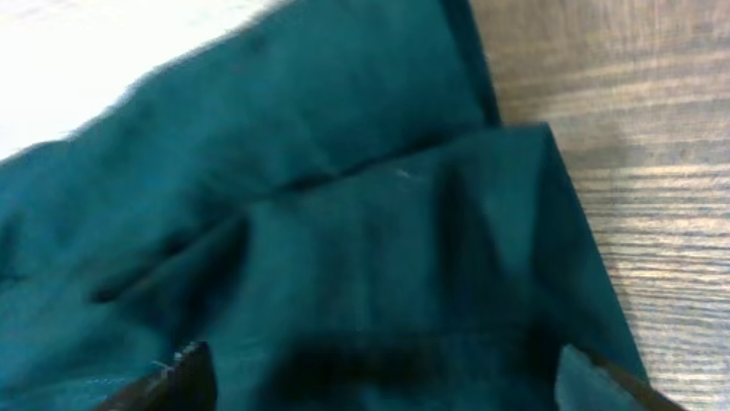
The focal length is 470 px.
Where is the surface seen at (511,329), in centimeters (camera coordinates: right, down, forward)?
(3.8, 3.2, 11.9)

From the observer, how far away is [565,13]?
0.123m

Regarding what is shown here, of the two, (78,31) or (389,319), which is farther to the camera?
(78,31)

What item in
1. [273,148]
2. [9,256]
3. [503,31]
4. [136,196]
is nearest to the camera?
[503,31]

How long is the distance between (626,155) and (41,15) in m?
0.274

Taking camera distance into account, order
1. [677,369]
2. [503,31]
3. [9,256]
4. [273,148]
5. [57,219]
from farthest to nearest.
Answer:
[9,256] > [57,219] > [273,148] > [503,31] > [677,369]

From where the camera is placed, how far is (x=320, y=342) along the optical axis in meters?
0.144

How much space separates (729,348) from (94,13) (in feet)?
0.884

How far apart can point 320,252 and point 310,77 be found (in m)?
0.053

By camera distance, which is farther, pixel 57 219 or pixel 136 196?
pixel 57 219

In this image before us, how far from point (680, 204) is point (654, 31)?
0.044 metres

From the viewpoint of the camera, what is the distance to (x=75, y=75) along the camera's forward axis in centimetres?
22.6

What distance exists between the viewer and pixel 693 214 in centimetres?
10.7

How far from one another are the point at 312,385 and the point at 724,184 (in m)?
0.124

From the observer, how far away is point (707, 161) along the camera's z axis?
10.6cm

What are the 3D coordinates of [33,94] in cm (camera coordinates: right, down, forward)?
(-16.4, -5.5, 24.1)

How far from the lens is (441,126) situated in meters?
0.132

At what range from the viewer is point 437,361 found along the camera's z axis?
12.8 cm

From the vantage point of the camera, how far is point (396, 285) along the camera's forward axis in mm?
131

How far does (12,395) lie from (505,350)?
0.764 feet

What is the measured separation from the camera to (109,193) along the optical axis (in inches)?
8.00

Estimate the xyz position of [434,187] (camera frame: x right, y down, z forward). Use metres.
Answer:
(0.019, -0.005, 0.125)

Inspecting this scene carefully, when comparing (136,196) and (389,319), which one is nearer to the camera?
(389,319)
